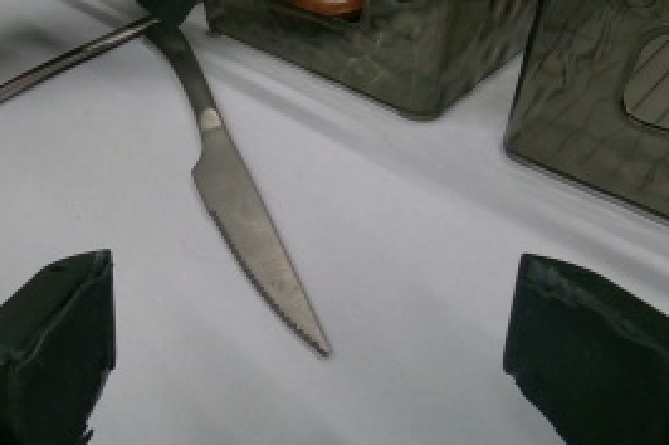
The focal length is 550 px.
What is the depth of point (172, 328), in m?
0.17
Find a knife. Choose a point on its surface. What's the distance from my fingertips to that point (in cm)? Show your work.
Where the fingertips would meet: at (299, 273), depth ≈ 11.2 cm
Knife: at (227, 192), depth ≈ 21.2 cm
Ahead = object depth - fingertip depth = 21.2 - 11.2 = 10.0 cm
Right of the fingertips ≈ -2.0 cm
Down from the fingertips ≈ -2.5 cm
Straight-line distance = √(ahead² + right² + down²) = √(10.0² + (-2.0)² + (-2.5)²) = 10.5 cm
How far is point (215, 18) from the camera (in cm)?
29.5
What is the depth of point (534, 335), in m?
0.09
